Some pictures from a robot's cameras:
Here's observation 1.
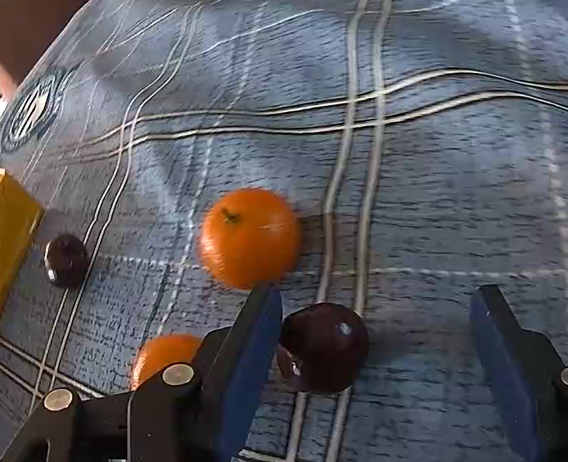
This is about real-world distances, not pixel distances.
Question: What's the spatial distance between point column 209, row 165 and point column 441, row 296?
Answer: ~12.6 centimeters

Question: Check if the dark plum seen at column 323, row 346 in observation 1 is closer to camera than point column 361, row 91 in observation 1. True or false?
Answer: True

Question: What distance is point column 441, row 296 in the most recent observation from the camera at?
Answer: ~12.6 centimeters

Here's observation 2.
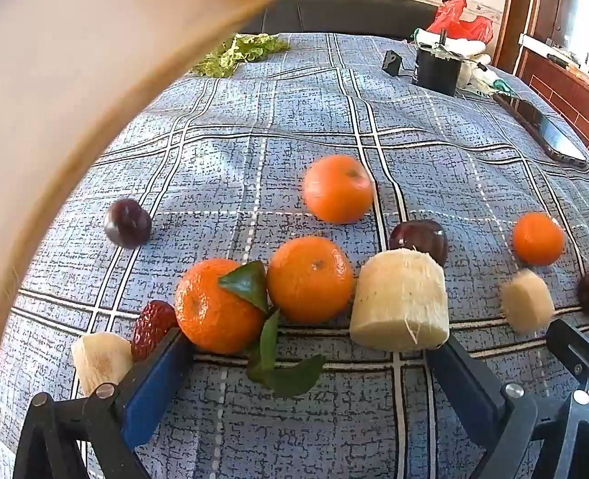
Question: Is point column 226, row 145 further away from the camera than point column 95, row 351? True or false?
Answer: True

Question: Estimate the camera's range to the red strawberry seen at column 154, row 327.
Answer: ~9.8 centimeters

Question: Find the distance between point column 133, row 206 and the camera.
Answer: ~14.0 centimeters

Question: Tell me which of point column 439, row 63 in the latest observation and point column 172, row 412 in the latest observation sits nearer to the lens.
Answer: Point column 172, row 412 in the latest observation

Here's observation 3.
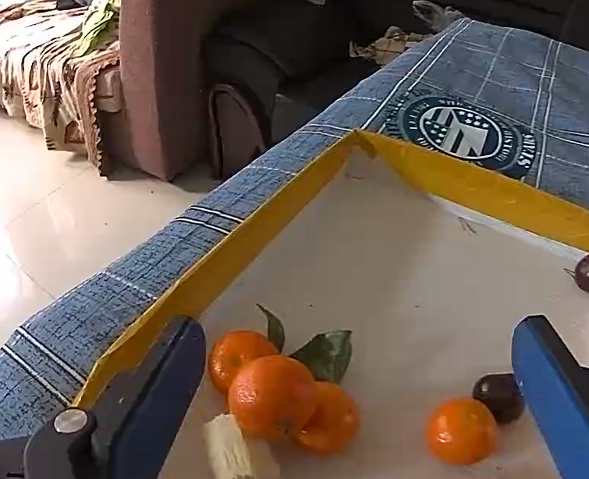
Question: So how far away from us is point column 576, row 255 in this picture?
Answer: ~31.0 centimeters

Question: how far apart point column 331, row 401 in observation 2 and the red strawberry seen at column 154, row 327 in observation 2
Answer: ~7.6 centimeters

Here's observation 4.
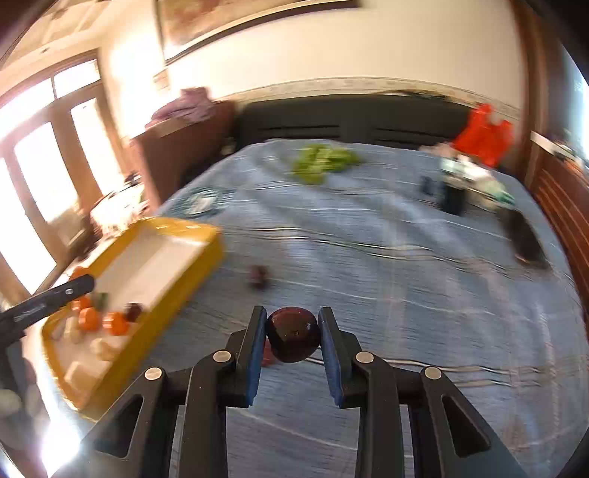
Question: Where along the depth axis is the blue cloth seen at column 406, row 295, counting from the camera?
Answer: ~22.2 centimeters

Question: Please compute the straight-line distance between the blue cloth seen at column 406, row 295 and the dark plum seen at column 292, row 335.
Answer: ~17.4 centimeters

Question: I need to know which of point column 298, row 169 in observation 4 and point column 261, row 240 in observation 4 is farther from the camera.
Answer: Point column 298, row 169 in observation 4

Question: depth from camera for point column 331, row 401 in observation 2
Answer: ~9.2 centimeters

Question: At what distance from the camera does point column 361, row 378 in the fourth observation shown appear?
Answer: ~6.6 centimeters

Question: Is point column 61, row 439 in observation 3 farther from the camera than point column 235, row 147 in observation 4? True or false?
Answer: False

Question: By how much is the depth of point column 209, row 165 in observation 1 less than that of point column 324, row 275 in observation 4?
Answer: 5.9 centimeters

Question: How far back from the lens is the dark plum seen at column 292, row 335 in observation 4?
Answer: ~9.9 centimeters

